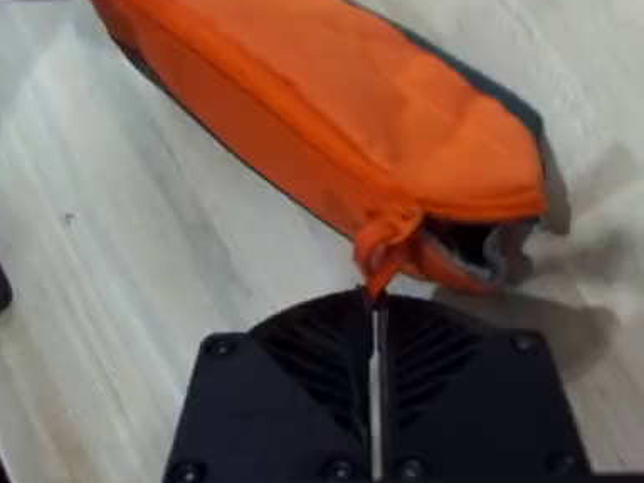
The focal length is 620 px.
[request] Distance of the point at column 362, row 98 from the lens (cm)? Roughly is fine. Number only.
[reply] 21
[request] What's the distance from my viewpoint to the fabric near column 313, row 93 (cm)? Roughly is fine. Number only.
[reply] 20
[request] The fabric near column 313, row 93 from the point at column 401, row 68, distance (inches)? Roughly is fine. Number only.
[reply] 2
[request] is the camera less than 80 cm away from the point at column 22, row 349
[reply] Yes
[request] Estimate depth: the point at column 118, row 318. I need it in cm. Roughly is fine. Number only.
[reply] 36
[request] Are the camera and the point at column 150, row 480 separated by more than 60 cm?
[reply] No
